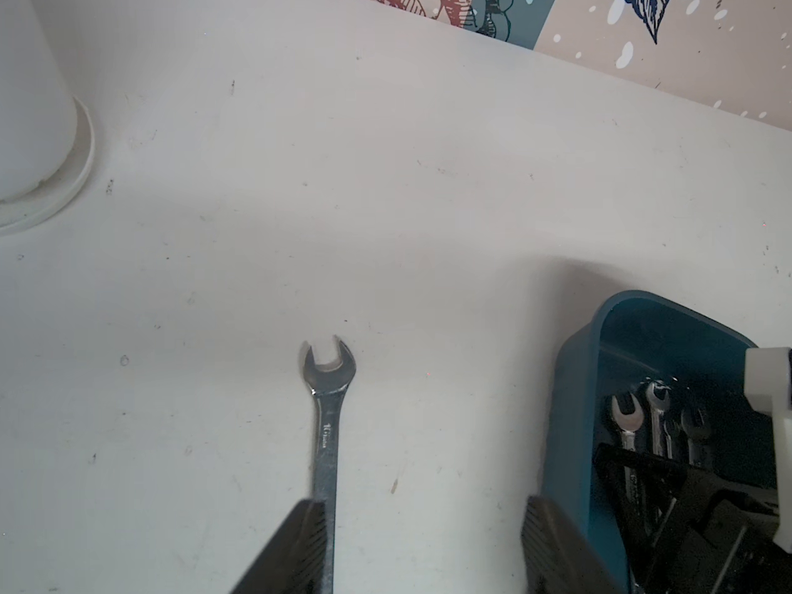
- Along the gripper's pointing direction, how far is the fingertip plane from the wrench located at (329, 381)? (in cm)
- 14.8 cm
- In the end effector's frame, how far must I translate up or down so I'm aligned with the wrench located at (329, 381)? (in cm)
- down: 8.8 cm
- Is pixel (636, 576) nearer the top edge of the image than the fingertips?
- no
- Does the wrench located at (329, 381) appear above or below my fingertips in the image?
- above
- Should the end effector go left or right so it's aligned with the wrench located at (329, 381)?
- left
